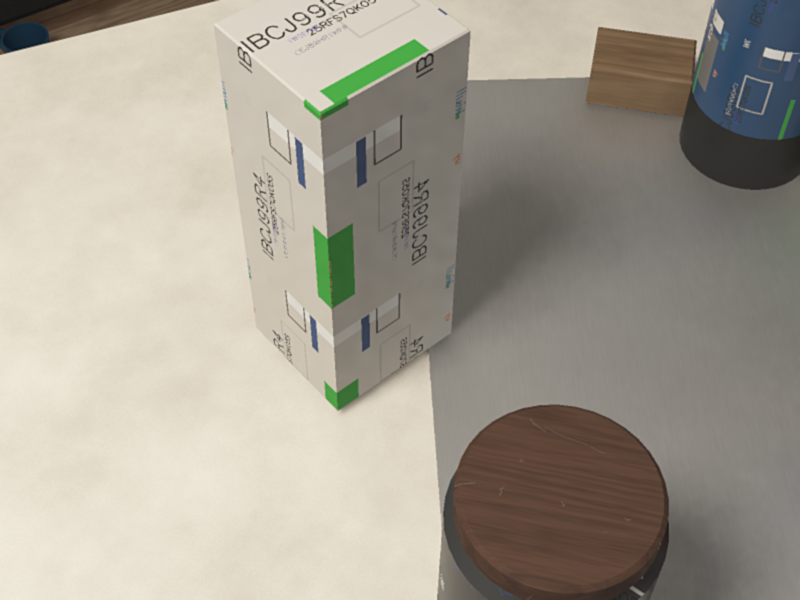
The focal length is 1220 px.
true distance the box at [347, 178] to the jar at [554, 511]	6.1 inches
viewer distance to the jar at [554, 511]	16.6 inches
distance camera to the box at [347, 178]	19.1 inches
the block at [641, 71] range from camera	28.3 inches
